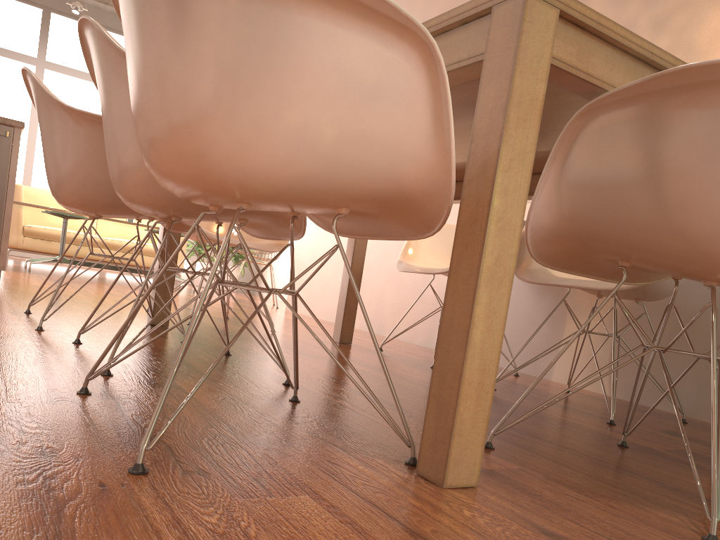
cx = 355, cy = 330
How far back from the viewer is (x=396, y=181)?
3.41 ft

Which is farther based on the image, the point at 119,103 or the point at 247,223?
the point at 247,223

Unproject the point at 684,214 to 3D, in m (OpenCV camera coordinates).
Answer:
(0.55, -0.19, 1.04)

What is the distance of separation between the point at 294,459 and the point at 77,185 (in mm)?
1516

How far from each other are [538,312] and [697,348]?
0.81m

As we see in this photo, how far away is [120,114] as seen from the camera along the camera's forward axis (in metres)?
1.54

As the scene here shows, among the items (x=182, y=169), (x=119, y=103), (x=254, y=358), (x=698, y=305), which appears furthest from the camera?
(x=698, y=305)

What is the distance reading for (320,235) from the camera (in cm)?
514

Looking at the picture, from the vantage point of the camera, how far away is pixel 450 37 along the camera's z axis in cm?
112

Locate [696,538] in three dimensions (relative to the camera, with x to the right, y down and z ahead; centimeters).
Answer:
(52, 32, 95)

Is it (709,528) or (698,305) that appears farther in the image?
(698,305)

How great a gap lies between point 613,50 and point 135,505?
1.06m

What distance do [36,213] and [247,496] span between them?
7.03 m

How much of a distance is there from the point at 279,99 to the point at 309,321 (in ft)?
11.9

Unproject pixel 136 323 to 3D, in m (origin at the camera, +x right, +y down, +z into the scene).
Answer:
(-0.94, -0.03, 2.65)

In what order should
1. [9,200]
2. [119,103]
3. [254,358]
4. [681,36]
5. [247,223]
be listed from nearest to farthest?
1. [119,103]
2. [247,223]
3. [254,358]
4. [681,36]
5. [9,200]

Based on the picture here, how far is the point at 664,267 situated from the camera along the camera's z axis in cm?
116

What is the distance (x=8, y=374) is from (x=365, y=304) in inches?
127

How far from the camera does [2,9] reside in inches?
293

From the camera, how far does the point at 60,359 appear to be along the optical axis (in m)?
1.59

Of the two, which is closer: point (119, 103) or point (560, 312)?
point (119, 103)

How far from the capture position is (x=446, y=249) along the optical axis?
326cm

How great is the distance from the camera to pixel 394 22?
35.8 inches
